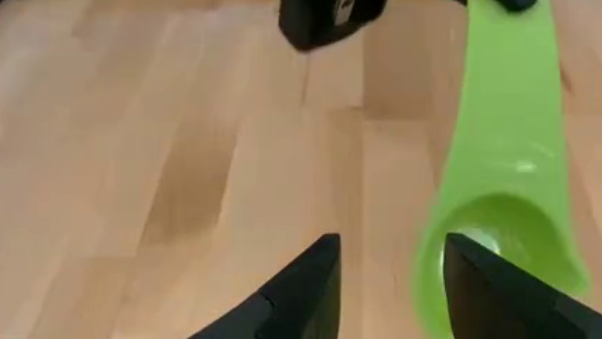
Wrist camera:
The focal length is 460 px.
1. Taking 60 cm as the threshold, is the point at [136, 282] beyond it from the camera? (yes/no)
no
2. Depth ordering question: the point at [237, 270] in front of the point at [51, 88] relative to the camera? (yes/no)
yes
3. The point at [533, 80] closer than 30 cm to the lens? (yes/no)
yes
